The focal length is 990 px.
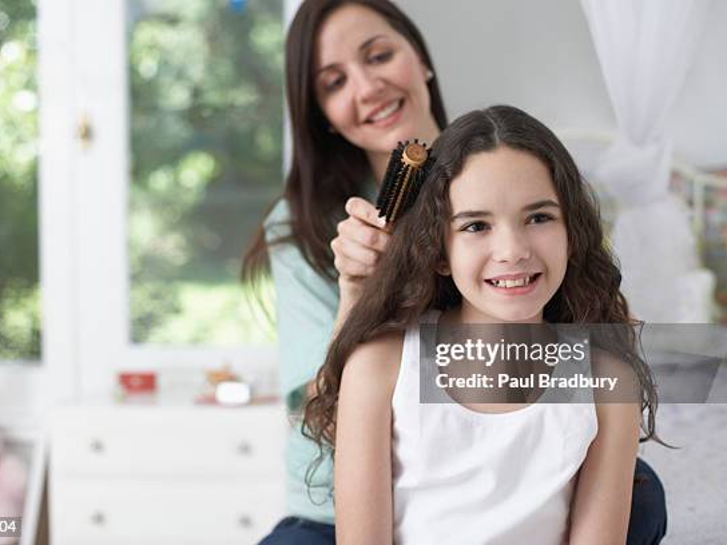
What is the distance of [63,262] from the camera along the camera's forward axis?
266 cm

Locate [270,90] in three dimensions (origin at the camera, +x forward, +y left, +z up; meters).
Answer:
(2.61, 0.25, 0.48)

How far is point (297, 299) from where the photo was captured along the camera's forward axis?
1.45 meters

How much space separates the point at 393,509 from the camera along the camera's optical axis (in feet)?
3.44

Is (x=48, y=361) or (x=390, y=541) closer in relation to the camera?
(x=390, y=541)

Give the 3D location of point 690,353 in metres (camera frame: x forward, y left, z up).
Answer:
(1.02, -0.34, -0.08)

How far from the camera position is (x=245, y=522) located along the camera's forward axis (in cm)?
231

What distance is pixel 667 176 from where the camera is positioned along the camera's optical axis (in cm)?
133

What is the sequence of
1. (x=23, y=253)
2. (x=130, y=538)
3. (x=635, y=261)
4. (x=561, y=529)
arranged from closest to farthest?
(x=561, y=529)
(x=635, y=261)
(x=130, y=538)
(x=23, y=253)

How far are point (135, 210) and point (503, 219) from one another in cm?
186

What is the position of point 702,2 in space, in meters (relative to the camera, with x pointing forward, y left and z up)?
(1.17, -0.40, 0.32)

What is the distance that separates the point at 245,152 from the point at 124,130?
326 mm

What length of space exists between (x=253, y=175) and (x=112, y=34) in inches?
20.5

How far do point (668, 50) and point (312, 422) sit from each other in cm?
62

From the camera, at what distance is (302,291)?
4.76ft

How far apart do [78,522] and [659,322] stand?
1.68 metres

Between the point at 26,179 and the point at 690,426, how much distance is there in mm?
2192

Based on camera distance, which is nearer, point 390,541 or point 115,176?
point 390,541

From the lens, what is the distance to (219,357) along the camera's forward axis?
265 cm

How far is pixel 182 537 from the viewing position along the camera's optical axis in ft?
7.53

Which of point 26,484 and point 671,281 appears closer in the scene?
point 671,281

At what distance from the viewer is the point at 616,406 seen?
1.02 meters

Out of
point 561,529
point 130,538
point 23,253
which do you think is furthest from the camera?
point 23,253
